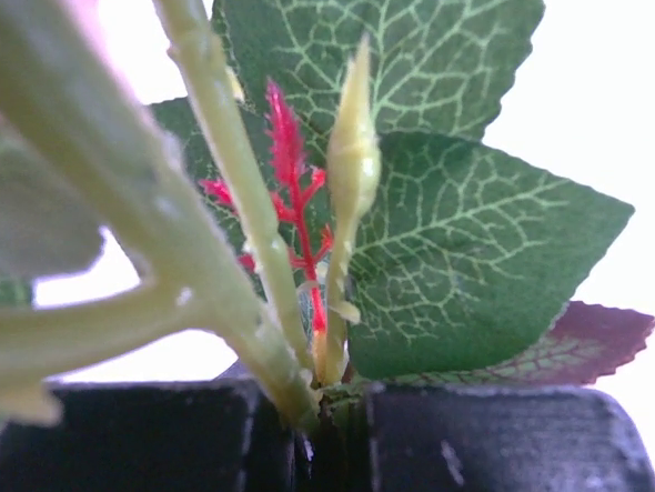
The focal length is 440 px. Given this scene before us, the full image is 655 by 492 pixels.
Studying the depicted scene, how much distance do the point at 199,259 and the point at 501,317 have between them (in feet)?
0.210

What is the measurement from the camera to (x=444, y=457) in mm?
30

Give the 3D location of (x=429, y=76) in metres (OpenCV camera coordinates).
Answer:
(0.022, -0.036, 0.092)

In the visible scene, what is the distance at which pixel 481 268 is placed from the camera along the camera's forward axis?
3.59 inches

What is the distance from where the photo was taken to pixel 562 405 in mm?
32

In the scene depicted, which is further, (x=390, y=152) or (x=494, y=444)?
(x=390, y=152)

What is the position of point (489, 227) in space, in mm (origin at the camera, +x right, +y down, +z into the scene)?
(33, -4, 90)

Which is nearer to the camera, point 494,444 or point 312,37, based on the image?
point 494,444

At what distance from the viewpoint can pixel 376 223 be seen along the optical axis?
0.317ft

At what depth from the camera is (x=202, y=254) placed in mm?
62

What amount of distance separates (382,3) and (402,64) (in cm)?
1.2

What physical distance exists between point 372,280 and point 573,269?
1.64 inches

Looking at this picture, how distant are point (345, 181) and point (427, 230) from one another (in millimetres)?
21

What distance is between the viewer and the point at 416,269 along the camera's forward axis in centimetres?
9.5

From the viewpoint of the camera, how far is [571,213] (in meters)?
0.086

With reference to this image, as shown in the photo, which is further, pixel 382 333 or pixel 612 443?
pixel 382 333

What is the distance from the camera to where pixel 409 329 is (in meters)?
0.097

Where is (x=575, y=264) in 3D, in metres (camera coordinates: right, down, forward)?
(0.050, 0.004, 0.087)

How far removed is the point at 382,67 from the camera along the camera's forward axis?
92 millimetres

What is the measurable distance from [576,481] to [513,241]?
66mm

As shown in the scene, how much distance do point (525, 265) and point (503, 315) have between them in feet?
0.038
